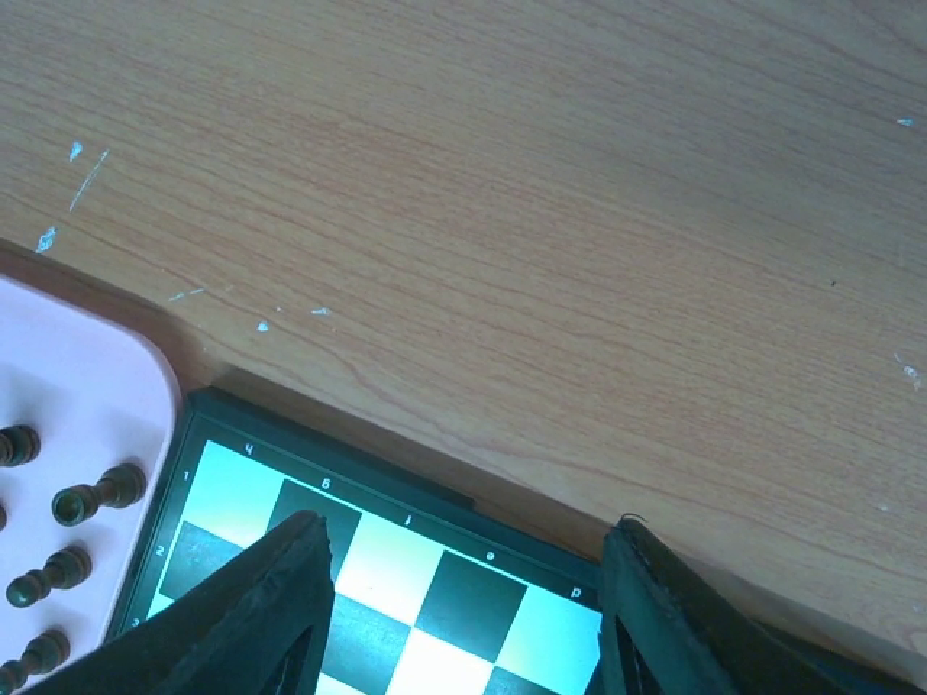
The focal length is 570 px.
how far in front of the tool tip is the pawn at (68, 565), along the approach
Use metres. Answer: 0.091
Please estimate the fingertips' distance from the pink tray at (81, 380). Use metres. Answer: 0.207
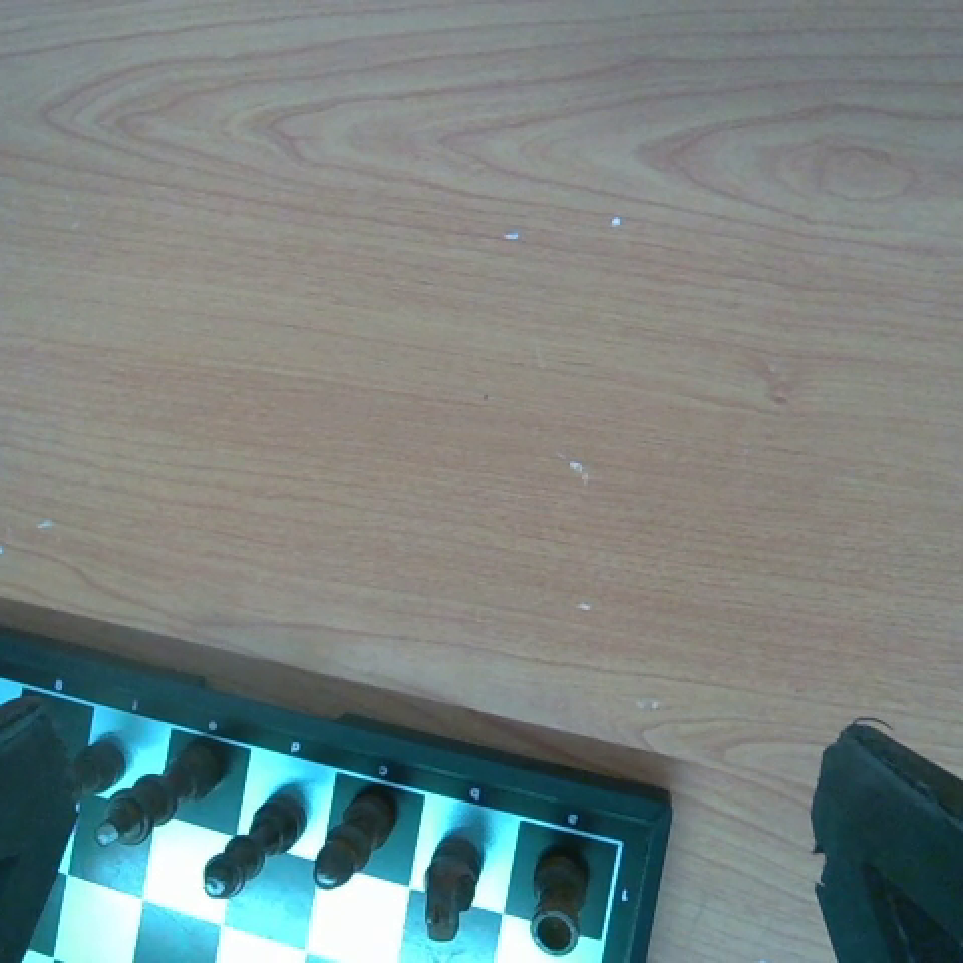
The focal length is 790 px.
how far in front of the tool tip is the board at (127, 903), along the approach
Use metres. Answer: 0.113
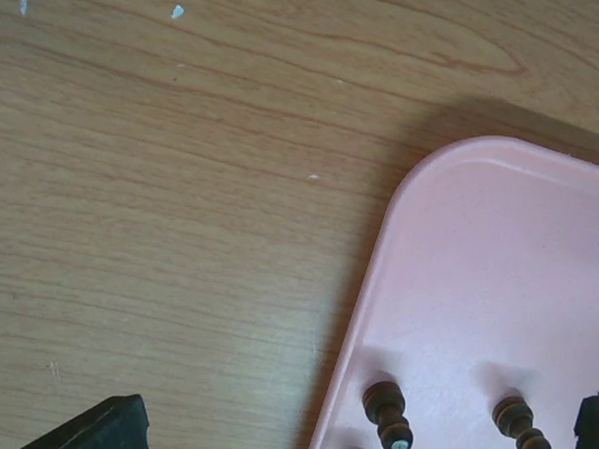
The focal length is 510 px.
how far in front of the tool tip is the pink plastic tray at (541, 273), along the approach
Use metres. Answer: 0.098
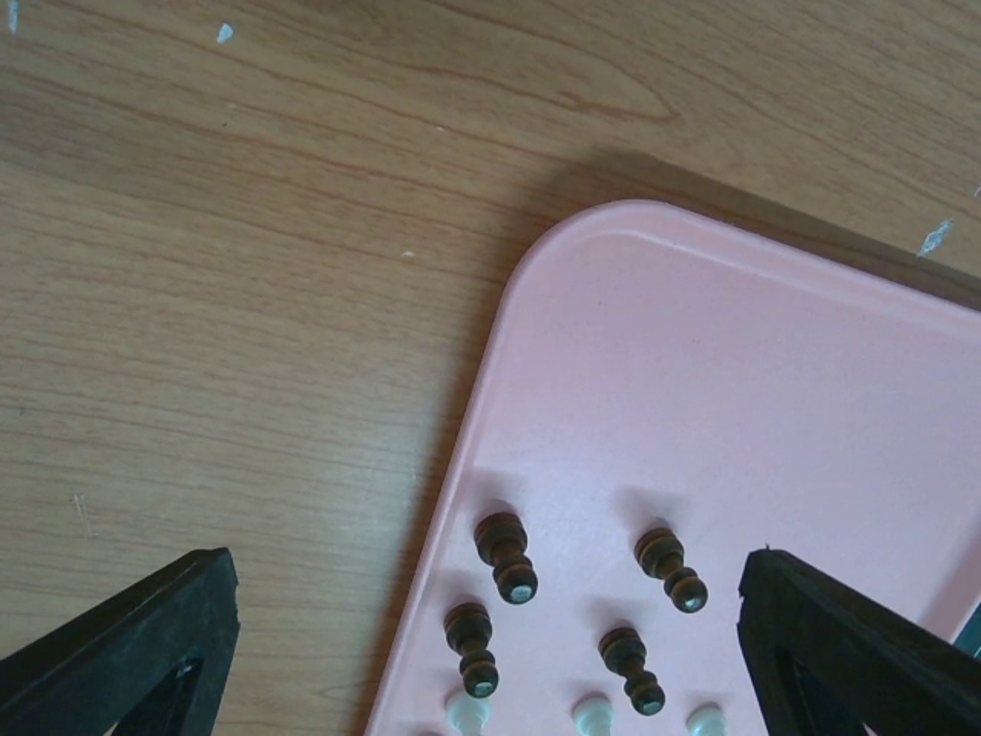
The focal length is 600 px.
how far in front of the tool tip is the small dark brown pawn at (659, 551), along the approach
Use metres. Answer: 0.080
